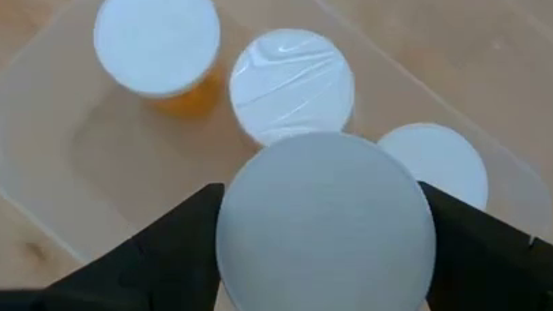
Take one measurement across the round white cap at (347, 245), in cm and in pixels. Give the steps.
Physical span ≈ 4.3 cm
Edges: (217, 245), (435, 245)
Apparent span = 435 - 217 = 218 px
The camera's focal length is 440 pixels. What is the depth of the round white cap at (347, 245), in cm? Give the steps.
Depth = focal length * physical span / apparent span = 440 * 4.3 / 218 = 8.7 cm
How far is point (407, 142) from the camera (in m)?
0.15
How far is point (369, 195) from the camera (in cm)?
8.8
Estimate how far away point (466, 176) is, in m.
0.15
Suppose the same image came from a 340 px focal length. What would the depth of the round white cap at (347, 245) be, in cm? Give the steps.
Depth = focal length * physical span / apparent span = 340 * 4.3 / 218 = 6.7 cm
